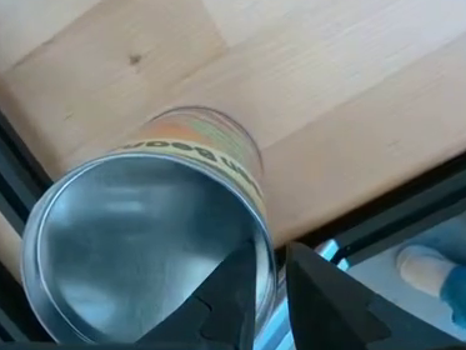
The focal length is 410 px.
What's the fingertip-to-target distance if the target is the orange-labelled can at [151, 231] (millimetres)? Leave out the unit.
33
